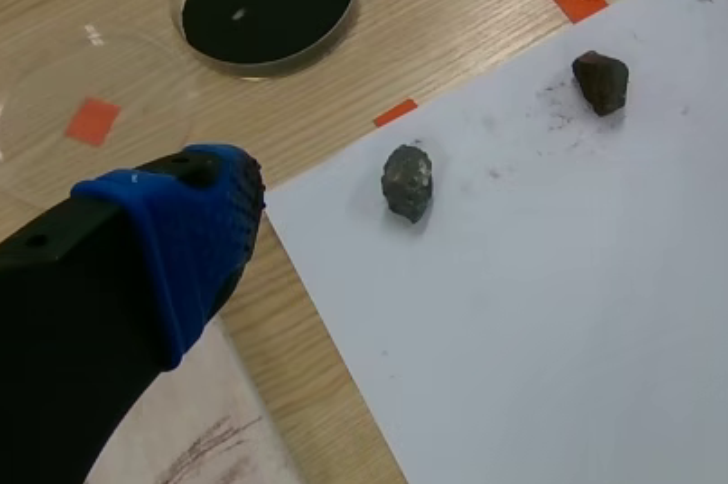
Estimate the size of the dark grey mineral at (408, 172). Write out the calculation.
Actual size ~ 2.7 cm
Edge pixels: (401, 214), (414, 147)
Apparent size = sqrt((414 - 401)**2 + (214 - 147)**2) = 68 px
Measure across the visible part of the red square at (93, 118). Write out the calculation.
Actual size ~ 2.0 cm
Edge pixels: (82, 141), (102, 101)
Apparent size = sqrt((102 - 82)**2 + (141 - 101)**2) = 45 px
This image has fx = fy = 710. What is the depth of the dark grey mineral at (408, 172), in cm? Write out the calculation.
Distance from the camera = focal length * actual size / apparent size = 710 * 2.7 / 68 = 28.2 cm
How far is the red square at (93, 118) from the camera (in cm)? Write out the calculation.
Distance from the camera = focal length * actual size / apparent size = 710 * 2.0 / 45 = 31.6 cm
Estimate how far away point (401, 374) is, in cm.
26.2
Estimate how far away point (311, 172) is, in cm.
29.6
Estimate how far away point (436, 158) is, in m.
0.30
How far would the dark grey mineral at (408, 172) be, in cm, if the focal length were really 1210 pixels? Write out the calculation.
Distance from the camera = focal length * actual size / apparent size = 1210 * 2.7 / 68 = 48.0 cm
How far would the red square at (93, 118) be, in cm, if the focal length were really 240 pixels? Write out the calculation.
Distance from the camera = focal length * actual size / apparent size = 240 * 2.0 / 45 = 10.7 cm
